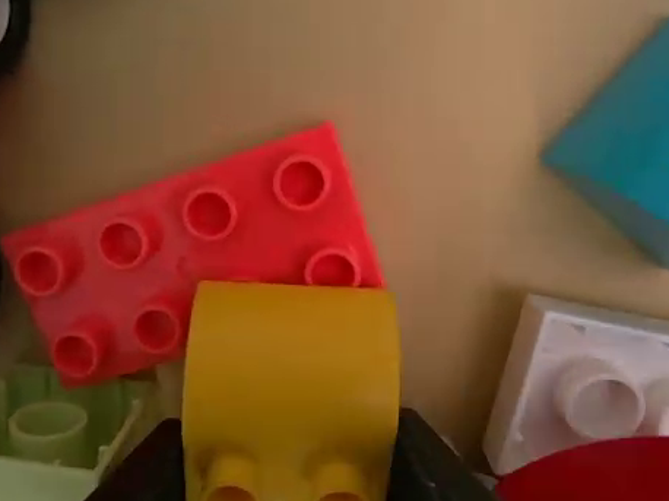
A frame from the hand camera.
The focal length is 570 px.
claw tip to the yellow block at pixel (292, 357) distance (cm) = 2
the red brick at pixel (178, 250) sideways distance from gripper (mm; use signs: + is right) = -19
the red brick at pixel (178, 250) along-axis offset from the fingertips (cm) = 2
